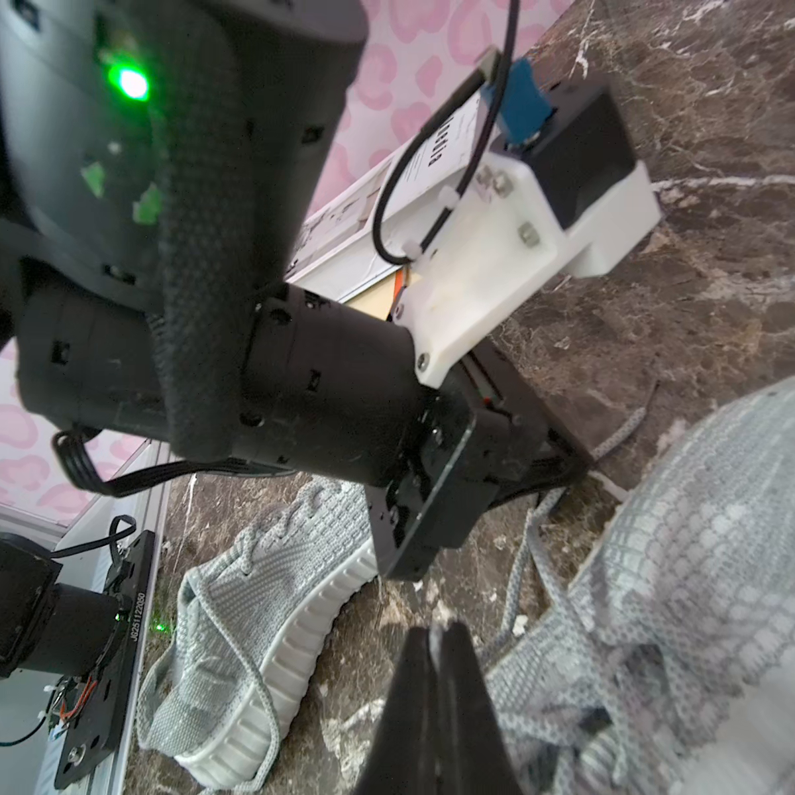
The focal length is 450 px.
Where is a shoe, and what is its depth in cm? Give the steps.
Position in the image: (258, 603)
Endpoints: (182, 582), (317, 655)
Span in the image = sqrt((317 - 182)**2 + (655 - 582)**2) = 153 px
True span ~ 8.4 cm
Distance from the camera = focal length * true span / span in the image = 450 * 8.4 / 153 = 24.7 cm
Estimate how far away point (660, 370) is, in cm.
21.8
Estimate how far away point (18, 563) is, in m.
0.35
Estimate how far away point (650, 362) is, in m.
0.22
